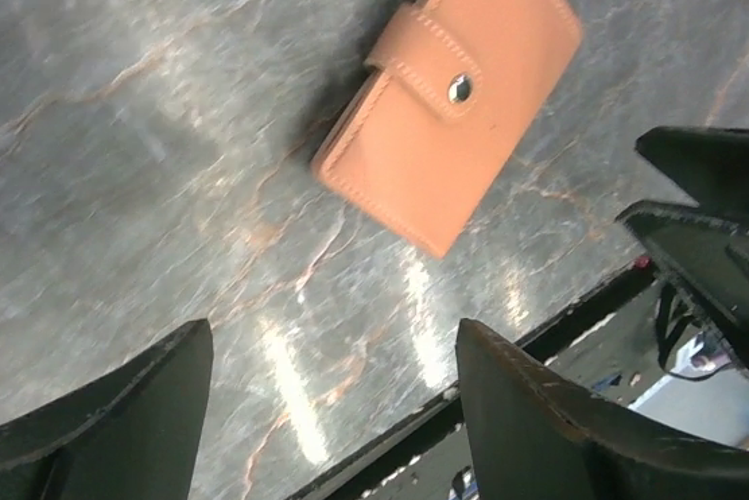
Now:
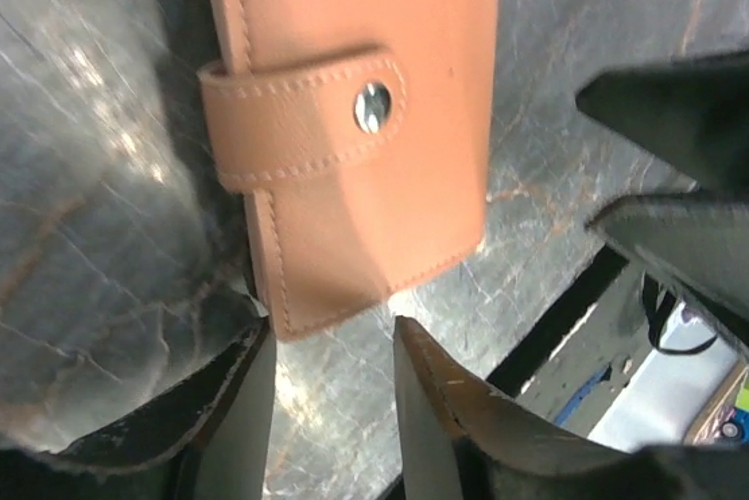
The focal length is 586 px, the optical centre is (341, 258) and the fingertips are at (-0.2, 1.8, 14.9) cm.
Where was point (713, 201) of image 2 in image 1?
[700, 213]
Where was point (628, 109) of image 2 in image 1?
[667, 155]
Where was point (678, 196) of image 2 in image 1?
[678, 206]
